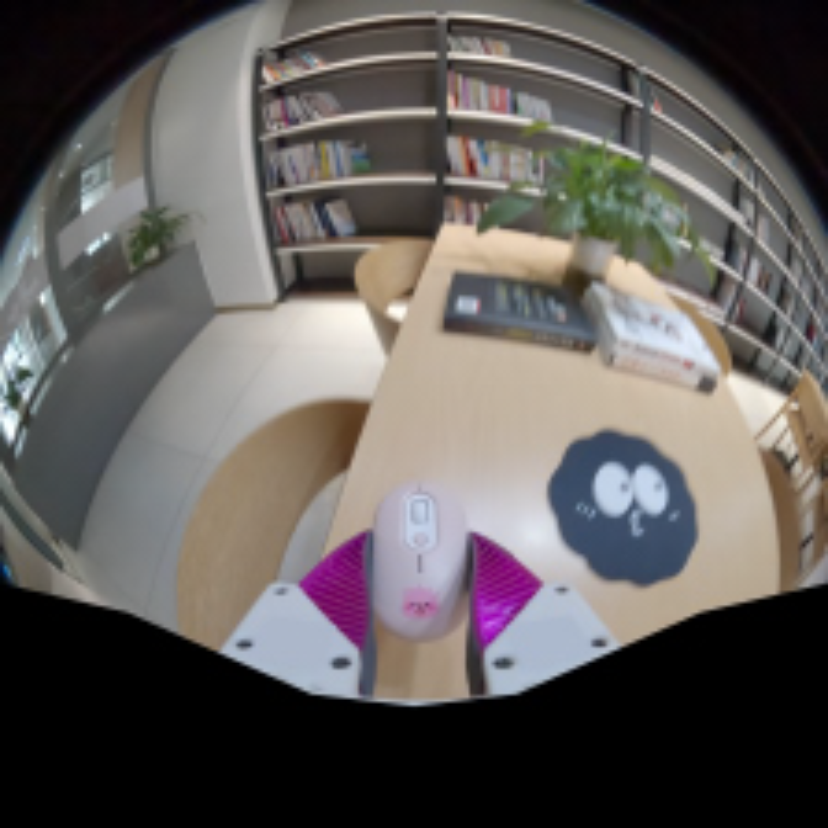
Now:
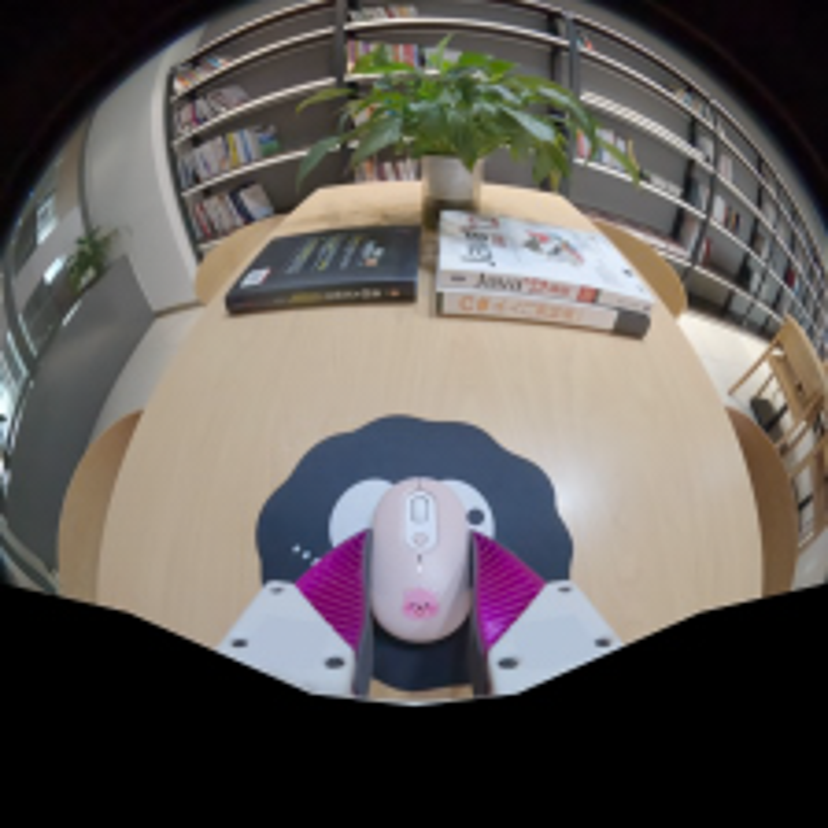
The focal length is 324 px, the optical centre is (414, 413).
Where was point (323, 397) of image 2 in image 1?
[561, 412]
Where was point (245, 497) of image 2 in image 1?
[530, 475]
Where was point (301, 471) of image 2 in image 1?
[567, 458]
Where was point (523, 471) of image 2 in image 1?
[672, 465]
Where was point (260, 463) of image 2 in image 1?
[534, 453]
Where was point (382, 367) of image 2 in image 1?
[589, 397]
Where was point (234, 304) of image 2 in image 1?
[454, 325]
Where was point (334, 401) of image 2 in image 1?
[569, 415]
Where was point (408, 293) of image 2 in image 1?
[589, 347]
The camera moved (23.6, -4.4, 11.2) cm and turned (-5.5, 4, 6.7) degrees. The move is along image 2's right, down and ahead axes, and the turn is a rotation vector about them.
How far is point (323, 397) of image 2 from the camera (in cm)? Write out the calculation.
Same point in image 1: (561, 412)
Lens distortion: too large to triangulate
Depth by eye ≈ 27.8 cm
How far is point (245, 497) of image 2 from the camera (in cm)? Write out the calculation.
Same point in image 1: (530, 475)
Lens distortion: too large to triangulate
Depth by eye ≈ 22.2 cm
